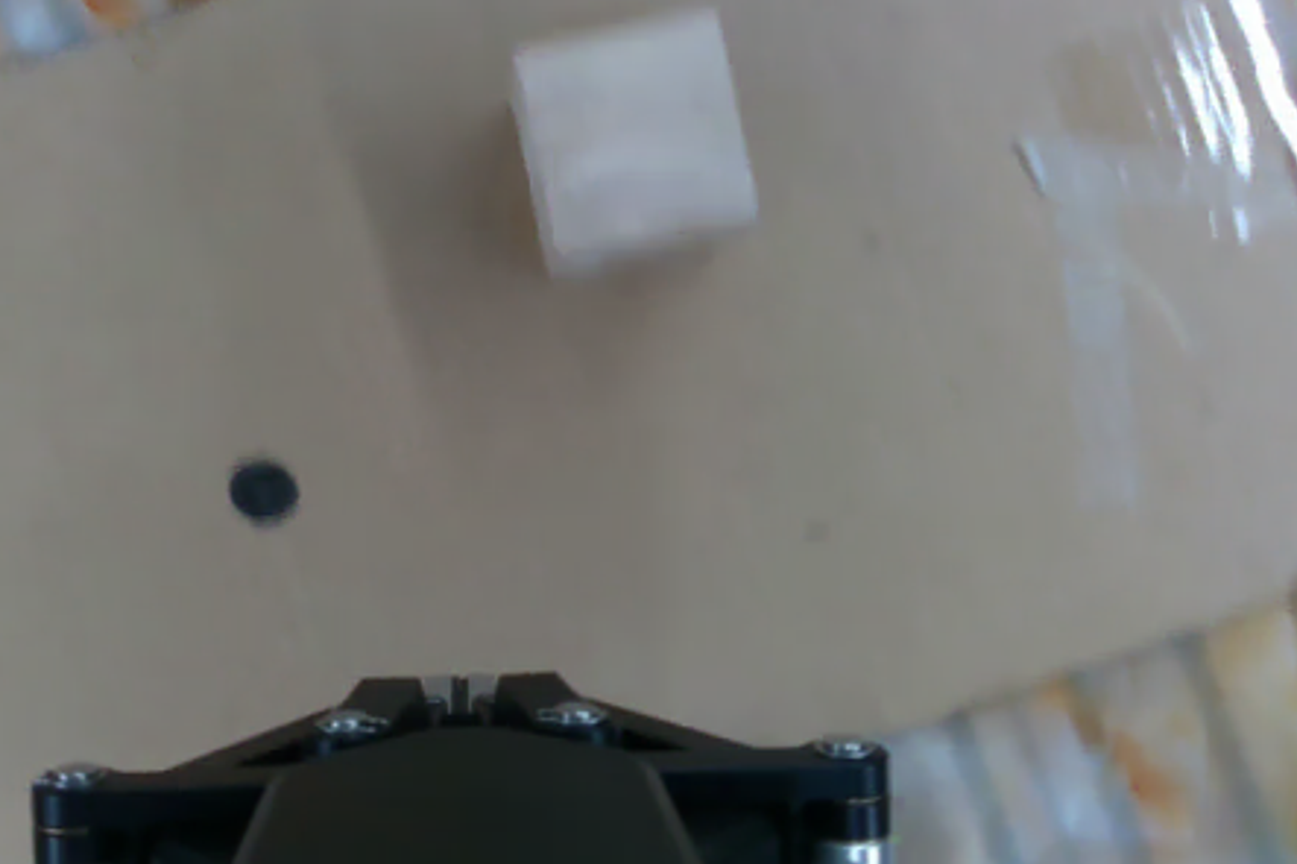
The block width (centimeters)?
6.1
